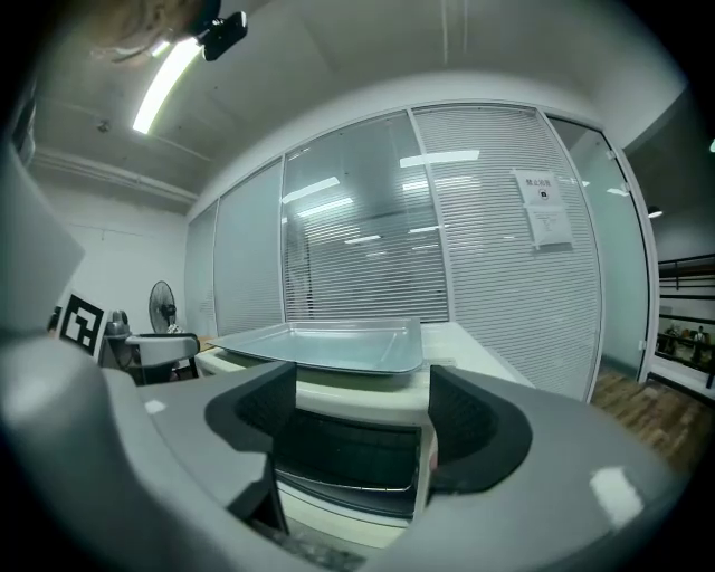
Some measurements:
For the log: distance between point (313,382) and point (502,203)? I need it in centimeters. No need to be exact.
roughly 109 centimeters
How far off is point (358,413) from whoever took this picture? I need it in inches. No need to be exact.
4 inches.
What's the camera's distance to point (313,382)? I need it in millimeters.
I'd estimate 137 millimeters.
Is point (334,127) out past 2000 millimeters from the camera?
no
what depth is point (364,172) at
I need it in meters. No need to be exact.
It's 0.95 meters away.
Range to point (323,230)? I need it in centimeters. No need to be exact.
I'd estimate 104 centimeters.
